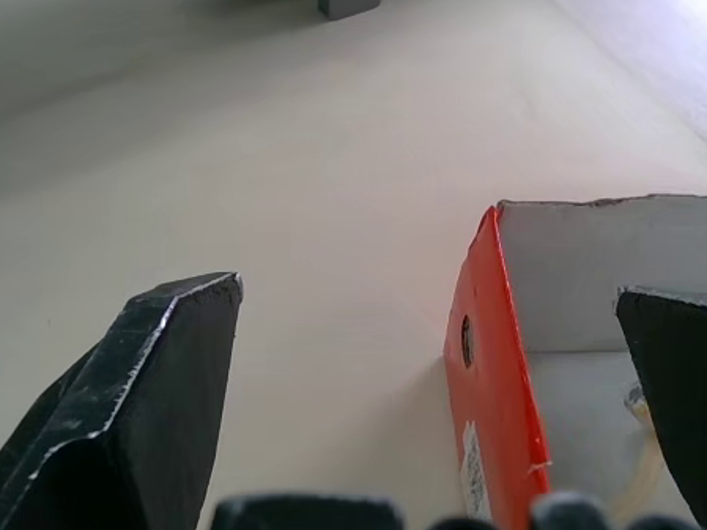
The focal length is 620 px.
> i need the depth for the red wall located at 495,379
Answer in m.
approximately 0.146 m
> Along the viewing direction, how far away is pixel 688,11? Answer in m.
approximately 0.410 m
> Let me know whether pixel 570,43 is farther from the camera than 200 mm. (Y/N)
Y
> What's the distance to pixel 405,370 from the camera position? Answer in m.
approximately 0.229 m
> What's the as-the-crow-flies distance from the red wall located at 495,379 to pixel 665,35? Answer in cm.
approximately 34.4 cm
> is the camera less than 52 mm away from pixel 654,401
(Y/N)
N
